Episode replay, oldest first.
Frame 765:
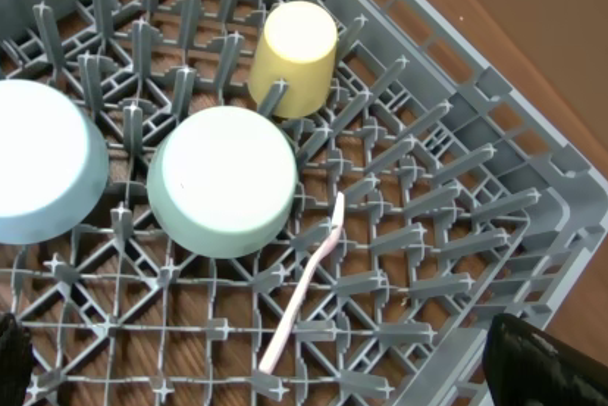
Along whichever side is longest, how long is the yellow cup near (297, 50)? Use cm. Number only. 10.3
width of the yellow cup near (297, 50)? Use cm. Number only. 6.6
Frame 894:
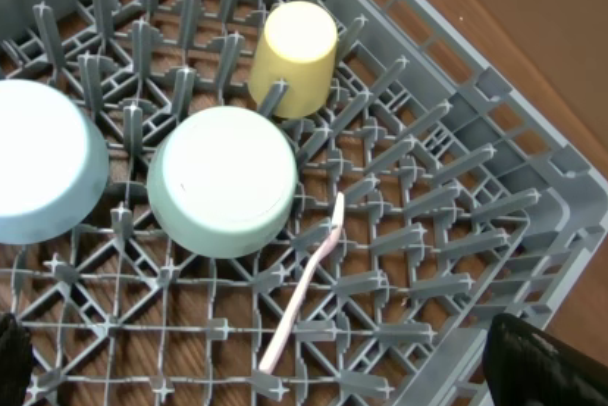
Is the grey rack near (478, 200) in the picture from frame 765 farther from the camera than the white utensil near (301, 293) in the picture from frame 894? Yes
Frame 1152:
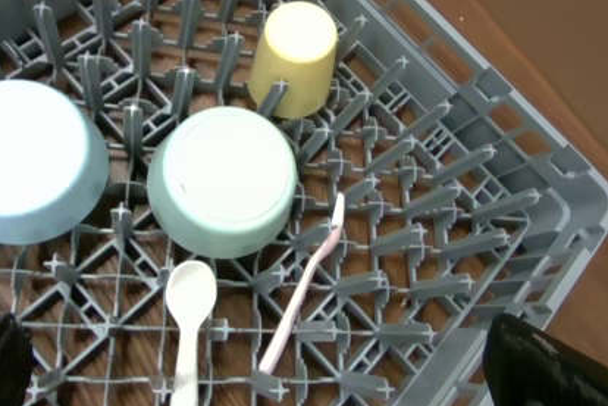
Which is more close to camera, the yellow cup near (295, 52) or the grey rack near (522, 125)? yellow cup
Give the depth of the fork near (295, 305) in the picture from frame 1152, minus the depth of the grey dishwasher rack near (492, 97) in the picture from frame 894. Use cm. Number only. -5.9
